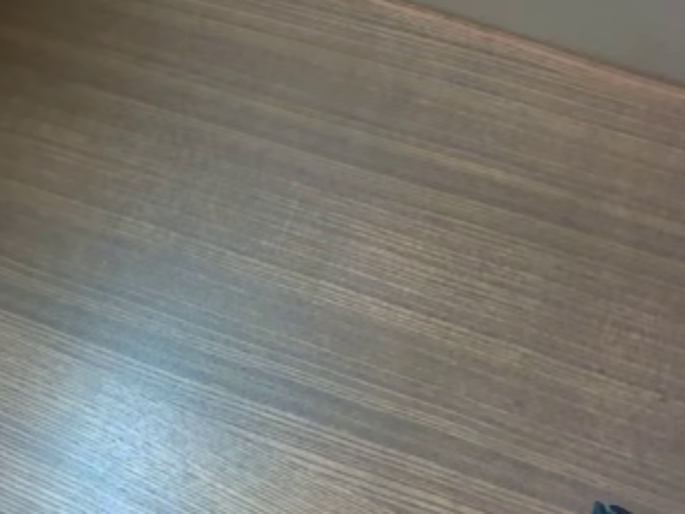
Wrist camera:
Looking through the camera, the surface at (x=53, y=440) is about 33.6cm away.
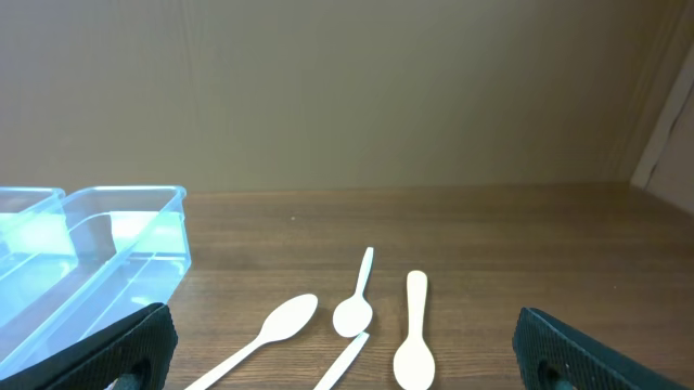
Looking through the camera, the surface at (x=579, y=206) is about 55.8cm away.
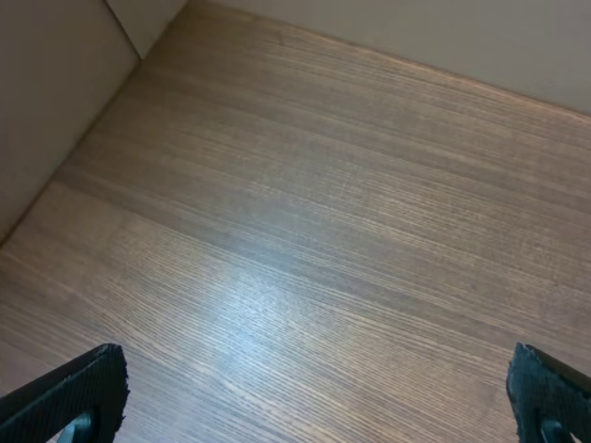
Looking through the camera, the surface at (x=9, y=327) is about 38.3cm away.
